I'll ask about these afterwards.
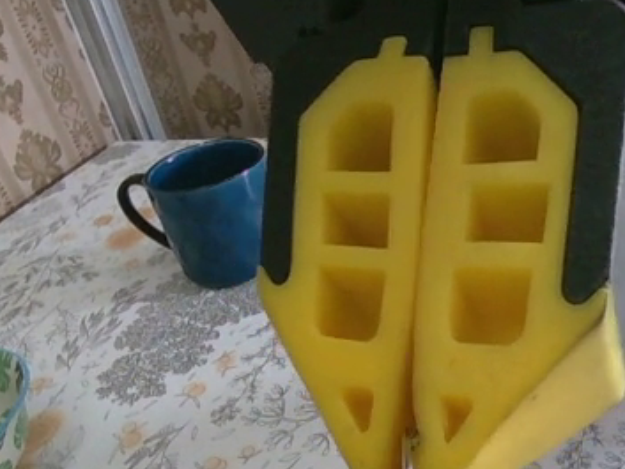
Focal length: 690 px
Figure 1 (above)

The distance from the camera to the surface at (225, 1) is 13.2 cm.
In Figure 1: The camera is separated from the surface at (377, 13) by 10.9 cm.
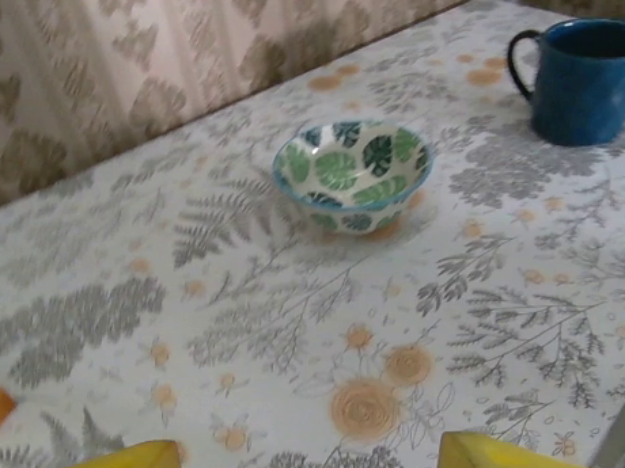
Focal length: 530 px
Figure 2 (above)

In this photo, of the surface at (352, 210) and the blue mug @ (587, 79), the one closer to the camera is the surface at (352, 210).
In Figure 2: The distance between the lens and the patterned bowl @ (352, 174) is 46.7 cm.
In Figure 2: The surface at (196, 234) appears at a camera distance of 45.0 cm.
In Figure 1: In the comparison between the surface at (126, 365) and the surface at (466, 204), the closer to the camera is the surface at (466, 204).
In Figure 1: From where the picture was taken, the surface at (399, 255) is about 9.6 cm away.
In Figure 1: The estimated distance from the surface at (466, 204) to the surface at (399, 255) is 1.2 cm.
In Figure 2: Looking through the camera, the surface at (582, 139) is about 48.7 cm away.
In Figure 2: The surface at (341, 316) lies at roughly 36.6 cm from the camera.
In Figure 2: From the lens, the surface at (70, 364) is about 35.4 cm away.
